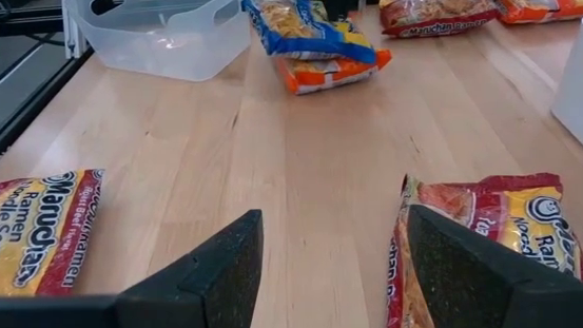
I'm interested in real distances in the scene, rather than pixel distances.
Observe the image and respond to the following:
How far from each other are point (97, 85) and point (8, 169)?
147mm

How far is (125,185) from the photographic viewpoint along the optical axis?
29.1cm

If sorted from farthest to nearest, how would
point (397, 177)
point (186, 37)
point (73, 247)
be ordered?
1. point (186, 37)
2. point (397, 177)
3. point (73, 247)

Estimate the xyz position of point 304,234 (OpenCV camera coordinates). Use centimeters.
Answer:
(0.9, 4.9, 23.8)

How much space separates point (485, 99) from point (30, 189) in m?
0.395

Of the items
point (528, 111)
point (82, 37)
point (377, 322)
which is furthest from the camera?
point (82, 37)

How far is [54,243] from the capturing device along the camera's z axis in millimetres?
220

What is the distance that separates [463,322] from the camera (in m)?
0.074

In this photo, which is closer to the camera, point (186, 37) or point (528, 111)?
point (528, 111)

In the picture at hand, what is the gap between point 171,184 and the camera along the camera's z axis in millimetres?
287

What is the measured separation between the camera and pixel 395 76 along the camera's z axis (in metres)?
0.381

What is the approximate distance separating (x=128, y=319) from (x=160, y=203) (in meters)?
0.249

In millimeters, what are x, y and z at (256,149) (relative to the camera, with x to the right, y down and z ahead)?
(-31, -13, 312)

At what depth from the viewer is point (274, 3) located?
37.2 centimetres

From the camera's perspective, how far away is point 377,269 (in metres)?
0.212

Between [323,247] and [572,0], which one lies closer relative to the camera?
[323,247]

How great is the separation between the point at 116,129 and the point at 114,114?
0.099 ft

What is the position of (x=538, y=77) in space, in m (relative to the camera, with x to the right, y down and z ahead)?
(0.260, -0.091, 0.355)

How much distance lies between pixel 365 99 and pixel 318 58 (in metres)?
0.064

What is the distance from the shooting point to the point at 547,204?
201 millimetres

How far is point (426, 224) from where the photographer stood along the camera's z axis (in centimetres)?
9.1

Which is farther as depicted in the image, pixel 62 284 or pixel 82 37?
pixel 82 37

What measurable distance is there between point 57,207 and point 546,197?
12.56 inches
